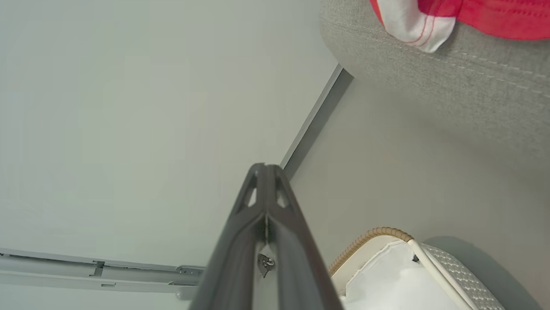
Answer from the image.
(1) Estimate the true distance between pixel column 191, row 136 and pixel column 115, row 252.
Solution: about 46.8 centimeters
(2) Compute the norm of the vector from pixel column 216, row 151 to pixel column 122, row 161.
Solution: about 24.1 centimeters
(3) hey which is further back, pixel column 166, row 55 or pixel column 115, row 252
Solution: pixel column 115, row 252
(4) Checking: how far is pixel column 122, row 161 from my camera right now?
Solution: about 67.0 centimeters
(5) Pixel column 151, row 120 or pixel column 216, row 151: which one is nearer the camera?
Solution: pixel column 151, row 120
